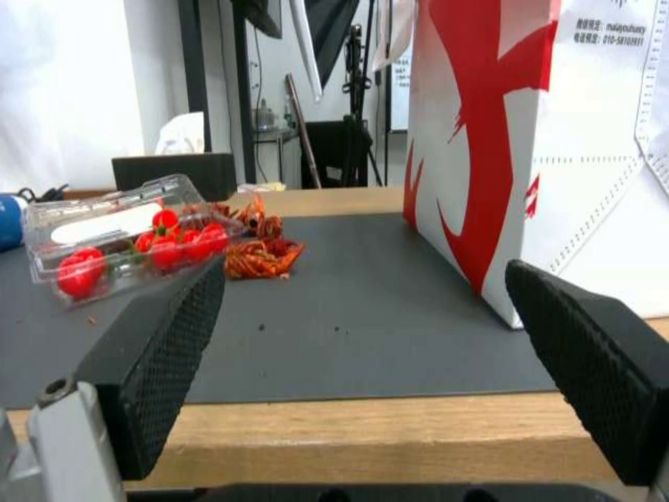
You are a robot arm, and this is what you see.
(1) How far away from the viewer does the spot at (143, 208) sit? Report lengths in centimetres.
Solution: 49 centimetres
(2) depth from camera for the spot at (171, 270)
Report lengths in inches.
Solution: 15 inches
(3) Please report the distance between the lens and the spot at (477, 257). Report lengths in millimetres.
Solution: 297 millimetres
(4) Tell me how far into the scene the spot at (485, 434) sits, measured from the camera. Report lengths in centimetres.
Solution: 18 centimetres
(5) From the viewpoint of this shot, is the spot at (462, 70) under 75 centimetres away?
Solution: Yes
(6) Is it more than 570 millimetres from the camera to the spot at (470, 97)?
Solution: No
